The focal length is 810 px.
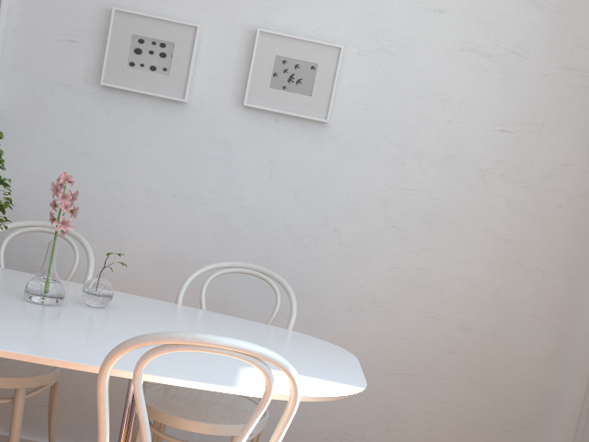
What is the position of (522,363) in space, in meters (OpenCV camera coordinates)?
(0.86, 0.54, 3.05)

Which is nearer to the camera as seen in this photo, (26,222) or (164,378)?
(164,378)

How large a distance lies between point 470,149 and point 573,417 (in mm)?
1099

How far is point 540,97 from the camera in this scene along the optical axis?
300 cm

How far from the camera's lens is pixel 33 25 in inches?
117

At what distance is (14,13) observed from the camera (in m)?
2.98

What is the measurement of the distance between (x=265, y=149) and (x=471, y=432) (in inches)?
52.3

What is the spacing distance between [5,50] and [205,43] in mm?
717

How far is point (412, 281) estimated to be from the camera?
3032 mm

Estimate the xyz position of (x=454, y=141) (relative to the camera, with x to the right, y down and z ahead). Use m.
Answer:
(0.58, -0.29, 3.01)

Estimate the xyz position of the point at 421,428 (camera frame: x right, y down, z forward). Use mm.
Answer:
(486, 794, 3063)

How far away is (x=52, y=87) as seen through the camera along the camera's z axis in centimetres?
299

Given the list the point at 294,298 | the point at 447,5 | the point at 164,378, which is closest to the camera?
the point at 164,378

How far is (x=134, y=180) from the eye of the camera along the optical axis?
3.01m

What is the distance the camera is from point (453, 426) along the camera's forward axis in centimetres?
306

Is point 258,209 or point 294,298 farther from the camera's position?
point 258,209

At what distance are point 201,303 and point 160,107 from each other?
784mm

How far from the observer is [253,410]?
244 centimetres

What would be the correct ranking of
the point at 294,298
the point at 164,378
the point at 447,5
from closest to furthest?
the point at 164,378 → the point at 294,298 → the point at 447,5

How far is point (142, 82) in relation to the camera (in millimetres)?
2948

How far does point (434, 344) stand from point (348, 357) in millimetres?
914

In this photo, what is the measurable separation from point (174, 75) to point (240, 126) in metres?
0.29
